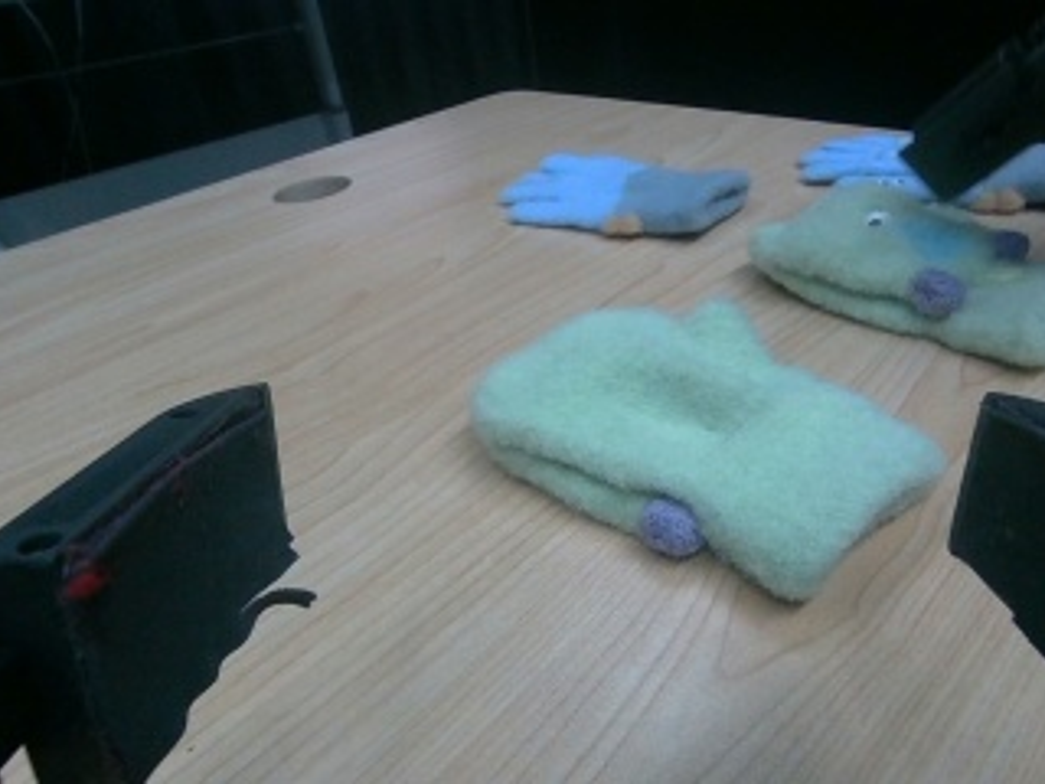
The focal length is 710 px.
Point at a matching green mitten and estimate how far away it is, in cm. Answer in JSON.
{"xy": [687, 439], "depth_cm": 17.8}
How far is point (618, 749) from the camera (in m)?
0.13
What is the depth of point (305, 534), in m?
0.19
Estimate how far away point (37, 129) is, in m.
1.36
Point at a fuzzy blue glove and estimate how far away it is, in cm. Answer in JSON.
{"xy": [605, 194], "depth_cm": 35.3}
